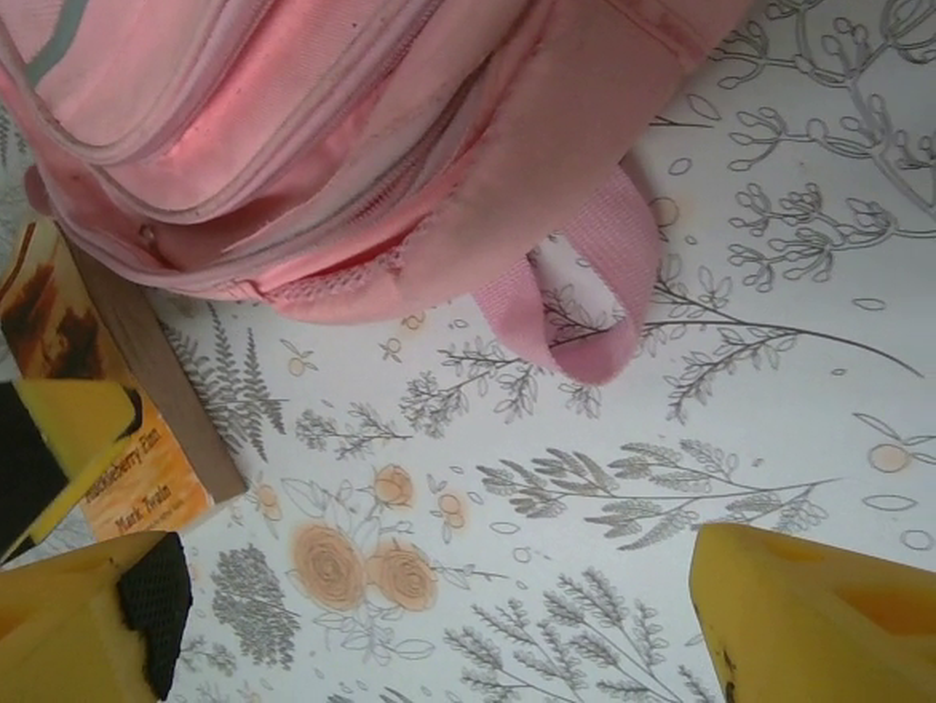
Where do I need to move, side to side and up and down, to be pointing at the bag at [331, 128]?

2.9 cm to the left and 4.5 cm up.

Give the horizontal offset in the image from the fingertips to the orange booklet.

17.3 cm to the left.

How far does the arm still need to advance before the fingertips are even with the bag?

12.0 cm.

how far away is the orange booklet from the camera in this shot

30.3 cm.

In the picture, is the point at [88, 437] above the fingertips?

Yes.

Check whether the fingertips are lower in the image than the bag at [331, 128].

Yes.

